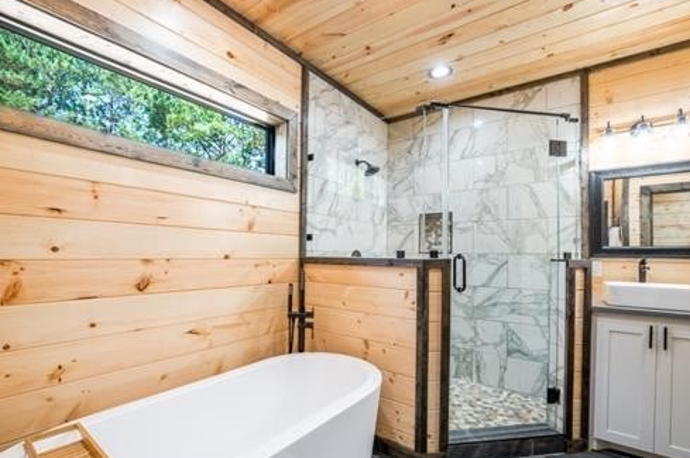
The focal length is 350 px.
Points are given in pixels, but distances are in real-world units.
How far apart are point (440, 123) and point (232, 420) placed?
2.81 metres

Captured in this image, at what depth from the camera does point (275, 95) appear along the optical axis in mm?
2468

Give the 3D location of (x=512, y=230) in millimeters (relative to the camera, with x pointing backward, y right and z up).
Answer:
(-2947, 1409, -25)

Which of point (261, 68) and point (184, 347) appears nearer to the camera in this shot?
point (184, 347)

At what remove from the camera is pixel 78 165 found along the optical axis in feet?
4.97

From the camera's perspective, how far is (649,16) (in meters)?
2.20

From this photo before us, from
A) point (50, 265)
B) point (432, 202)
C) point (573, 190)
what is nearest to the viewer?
point (50, 265)

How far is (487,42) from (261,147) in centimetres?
169

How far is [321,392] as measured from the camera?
6.53ft

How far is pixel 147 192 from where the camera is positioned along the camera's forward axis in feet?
5.68

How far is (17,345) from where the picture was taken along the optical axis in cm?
131

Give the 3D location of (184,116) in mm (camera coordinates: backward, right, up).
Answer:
(-2095, -914, 632)

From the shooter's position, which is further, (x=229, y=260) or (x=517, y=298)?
(x=517, y=298)

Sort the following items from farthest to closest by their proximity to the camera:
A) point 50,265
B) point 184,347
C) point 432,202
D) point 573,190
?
1. point 432,202
2. point 573,190
3. point 184,347
4. point 50,265

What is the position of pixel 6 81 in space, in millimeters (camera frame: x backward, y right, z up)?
(-1478, -1340, 578)

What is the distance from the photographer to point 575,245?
266 cm

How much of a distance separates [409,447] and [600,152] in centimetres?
250

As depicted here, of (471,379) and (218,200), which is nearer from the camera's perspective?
(218,200)

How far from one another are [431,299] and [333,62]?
74.7 inches

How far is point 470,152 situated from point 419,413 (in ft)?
7.36

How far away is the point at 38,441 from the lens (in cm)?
114

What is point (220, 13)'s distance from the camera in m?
2.15

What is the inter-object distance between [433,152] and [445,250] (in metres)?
1.14
